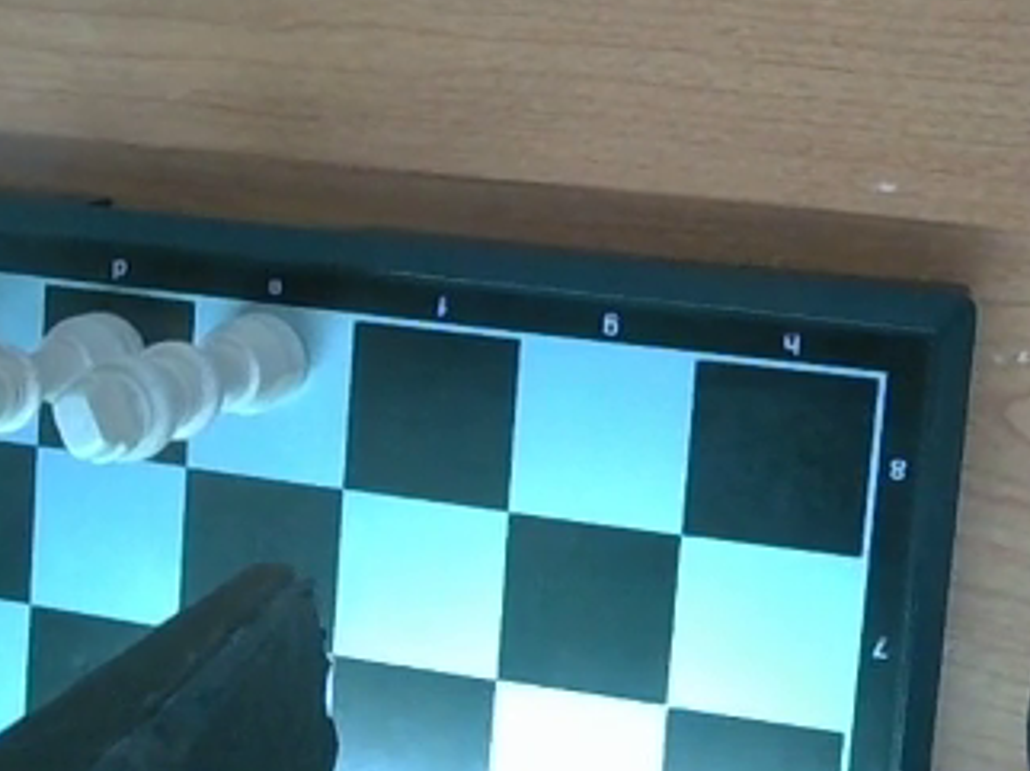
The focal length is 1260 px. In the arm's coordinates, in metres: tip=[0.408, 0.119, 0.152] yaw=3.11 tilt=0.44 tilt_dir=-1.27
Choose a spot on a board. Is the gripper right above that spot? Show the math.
Board: at (615, 510)
Spot straight below the gripper: (804, 377)
Gap right in the image ≈ -0.033 m
Gap up in the image ≈ -0.024 m
Image right, in the arm's axes = (cos(yaw), sin(yaw)) = (cos(3.11), sin(3.11)) = (-1.000, 0.032)
Image up, in the arm's axes = (-sin(yaw), cos(yaw)) = (-0.032, -1.000)
Move = gap right × image right + gap up × image up = -0.033 × (-1.000, 0.032) + (-0.024) × (-0.032, -1.000) = (0.034, 0.023) m
Goal = tip + move = (0.408, 0.119) + (0.034, 0.023) = (0.442, 0.142) m
Length of the move = √(0.034² + 0.023²) = 0.041 m
Lined up (within 0.02 m)? 0.041 ≥ 0.02, so no
